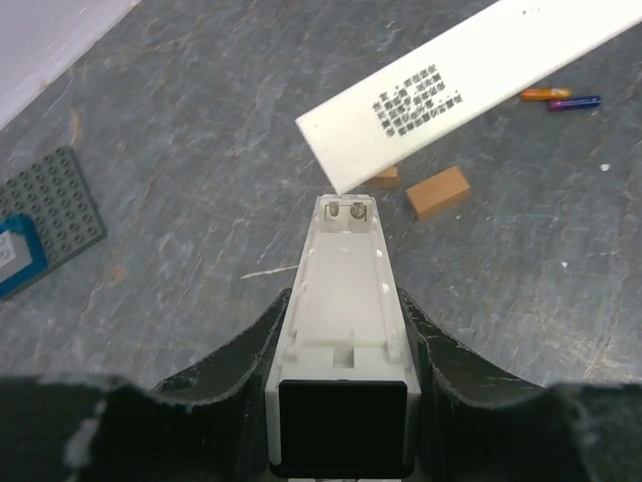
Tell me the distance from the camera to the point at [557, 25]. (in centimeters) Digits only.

13.2

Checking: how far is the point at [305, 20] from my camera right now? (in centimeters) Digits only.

48.9

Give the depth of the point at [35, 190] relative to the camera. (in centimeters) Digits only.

49.6

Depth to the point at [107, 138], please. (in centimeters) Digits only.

50.3

